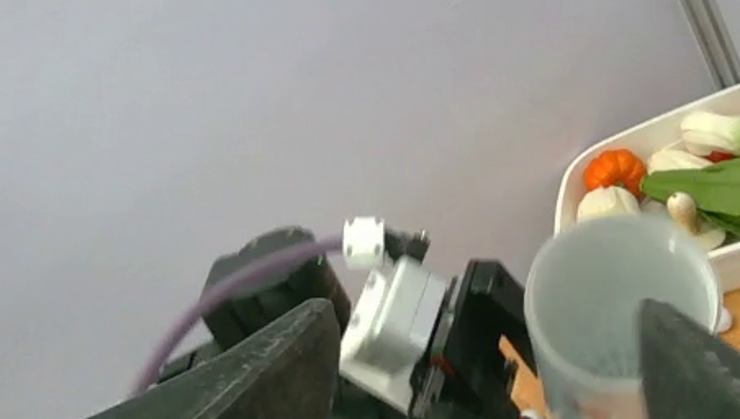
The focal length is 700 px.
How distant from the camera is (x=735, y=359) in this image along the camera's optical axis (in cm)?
9.7

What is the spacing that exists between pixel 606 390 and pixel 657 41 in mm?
806

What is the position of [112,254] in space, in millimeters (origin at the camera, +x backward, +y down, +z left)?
(-760, 46, 254)

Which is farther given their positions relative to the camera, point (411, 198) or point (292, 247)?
point (411, 198)

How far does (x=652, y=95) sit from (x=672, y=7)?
0.395 ft

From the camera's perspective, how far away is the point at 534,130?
2.893ft

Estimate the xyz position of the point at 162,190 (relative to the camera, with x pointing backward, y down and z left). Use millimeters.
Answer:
(-757, -19, 205)

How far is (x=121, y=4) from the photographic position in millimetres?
701

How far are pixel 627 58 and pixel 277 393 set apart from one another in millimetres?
898

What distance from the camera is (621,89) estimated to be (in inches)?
35.74

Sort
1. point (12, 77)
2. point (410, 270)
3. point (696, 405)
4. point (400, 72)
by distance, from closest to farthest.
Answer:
point (696, 405) → point (410, 270) → point (12, 77) → point (400, 72)

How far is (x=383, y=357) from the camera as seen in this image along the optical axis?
0.999ft

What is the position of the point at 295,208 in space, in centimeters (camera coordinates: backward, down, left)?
(-80.9, -0.1, 7.9)

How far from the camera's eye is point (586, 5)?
2.819ft

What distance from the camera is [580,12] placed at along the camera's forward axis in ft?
2.816

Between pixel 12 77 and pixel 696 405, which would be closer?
pixel 696 405

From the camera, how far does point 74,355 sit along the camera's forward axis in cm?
77.4

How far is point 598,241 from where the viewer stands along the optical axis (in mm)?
245

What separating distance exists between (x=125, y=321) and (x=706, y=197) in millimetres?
633

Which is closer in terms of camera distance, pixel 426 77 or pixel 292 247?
pixel 292 247

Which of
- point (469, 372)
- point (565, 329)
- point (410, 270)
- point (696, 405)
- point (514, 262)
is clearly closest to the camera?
point (696, 405)

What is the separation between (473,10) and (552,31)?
4.44 inches

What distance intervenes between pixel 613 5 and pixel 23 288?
73.8cm
